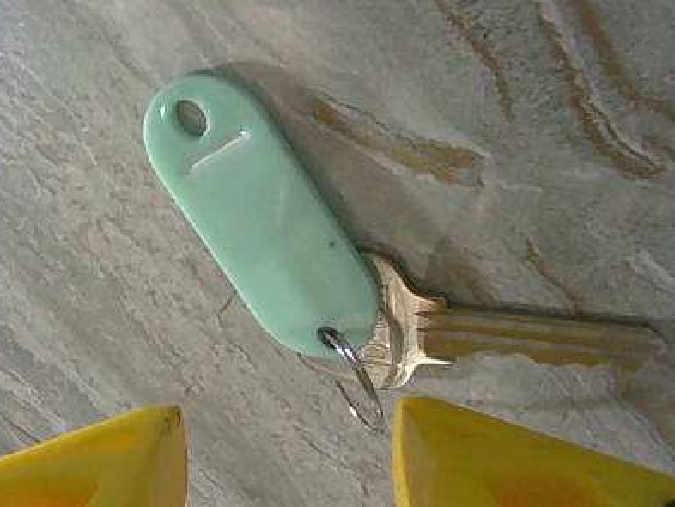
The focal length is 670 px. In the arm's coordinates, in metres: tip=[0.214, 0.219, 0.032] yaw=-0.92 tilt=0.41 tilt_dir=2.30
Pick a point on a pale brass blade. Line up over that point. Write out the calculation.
Pale brass blade: at (512, 337)
Spot straight below the gripper: (333, 350)
Offset right in the picture ~ 0.026 m
Offset up in the picture ~ 0.010 m
Picture right, in the arm's axes = (cos(yaw), sin(yaw)) = (cos(-0.92), sin(-0.92)) = (0.606, -0.796)
Picture up, in the arm's axes = (-sin(yaw), cos(yaw)) = (0.796, 0.606)
Move = offset right * picture right + offset up * picture up = 0.026 * (0.606, -0.796) + 0.010 * (0.796, 0.606) = (0.024, -0.015) m
New position = tip + move = (0.214, 0.219) + (0.024, -0.015) = (0.238, 0.204) m
Distance to move = sqrt(0.024**2 + (-0.015)**2) = 0.028 m
Lined up already (within 0.02 m)? 0.028 >= 0.02, so no
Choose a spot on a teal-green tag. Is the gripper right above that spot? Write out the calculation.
Teal-green tag: at (260, 212)
Spot straight below the gripper: (333, 350)
Offset right in the picture ~ -0.012 m
Offset up in the picture ~ 0.023 m
Picture right, in the arm's axes = (cos(yaw), sin(yaw)) = (cos(-0.92), sin(-0.92)) = (0.606, -0.796)
Picture up, in the arm's axes = (-sin(yaw), cos(yaw)) = (0.796, 0.606)
Move = offset right * picture right + offset up * picture up = -0.012 * (0.606, -0.796) + 0.023 * (0.796, 0.606) = (0.011, 0.023) m
New position = tip + move = (0.214, 0.219) + (0.011, 0.023) = (0.225, 0.242) m
Distance to move = sqrt(0.011**2 + 0.023**2) = 0.025 m
Lined up (within 0.02 m)? 0.025 >= 0.02, so no
